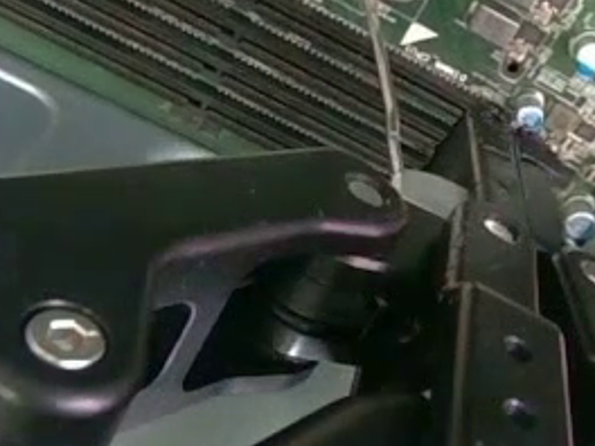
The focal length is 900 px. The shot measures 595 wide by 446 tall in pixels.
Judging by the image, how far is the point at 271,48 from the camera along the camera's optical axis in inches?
8.31

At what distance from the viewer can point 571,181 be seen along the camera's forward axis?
0.648 feet

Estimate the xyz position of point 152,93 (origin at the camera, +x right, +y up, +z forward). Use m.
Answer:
(-0.034, 0.031, 0.223)

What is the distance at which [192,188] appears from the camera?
97 millimetres

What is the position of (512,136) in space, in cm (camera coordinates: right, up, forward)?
(3.8, 1.5, 15.4)

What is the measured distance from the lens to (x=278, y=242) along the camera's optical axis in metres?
0.098

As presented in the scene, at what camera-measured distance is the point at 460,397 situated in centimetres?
8.0

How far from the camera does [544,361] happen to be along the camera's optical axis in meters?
0.090

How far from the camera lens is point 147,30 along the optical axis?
0.214 metres

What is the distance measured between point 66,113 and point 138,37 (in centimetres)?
2.5

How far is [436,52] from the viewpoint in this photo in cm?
20.6

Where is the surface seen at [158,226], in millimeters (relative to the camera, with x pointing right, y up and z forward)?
(-13, 0, 89)

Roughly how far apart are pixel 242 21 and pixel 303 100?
0.077ft

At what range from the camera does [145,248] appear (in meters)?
0.085

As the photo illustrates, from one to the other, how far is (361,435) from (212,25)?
0.478ft

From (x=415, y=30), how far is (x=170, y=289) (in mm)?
132

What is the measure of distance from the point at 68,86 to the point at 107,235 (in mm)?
149

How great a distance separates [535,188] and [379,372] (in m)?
0.048

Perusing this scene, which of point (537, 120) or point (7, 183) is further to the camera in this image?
point (537, 120)
